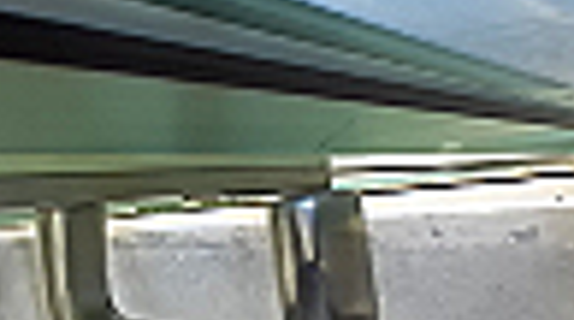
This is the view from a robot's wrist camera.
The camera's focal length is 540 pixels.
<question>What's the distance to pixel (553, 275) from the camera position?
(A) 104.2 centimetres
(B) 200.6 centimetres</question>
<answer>(A)</answer>
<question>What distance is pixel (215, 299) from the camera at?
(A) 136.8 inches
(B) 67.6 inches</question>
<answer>(B)</answer>
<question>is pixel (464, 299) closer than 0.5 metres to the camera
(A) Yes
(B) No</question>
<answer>(B)</answer>
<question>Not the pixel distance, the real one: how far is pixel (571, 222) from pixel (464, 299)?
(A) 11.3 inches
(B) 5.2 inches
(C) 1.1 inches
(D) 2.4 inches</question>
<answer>(A)</answer>
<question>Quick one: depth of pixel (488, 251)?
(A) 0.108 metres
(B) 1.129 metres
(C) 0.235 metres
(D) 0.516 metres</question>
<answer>(B)</answer>
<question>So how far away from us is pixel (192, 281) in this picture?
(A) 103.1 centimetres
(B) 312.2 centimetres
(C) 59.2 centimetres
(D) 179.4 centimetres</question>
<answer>(D)</answer>
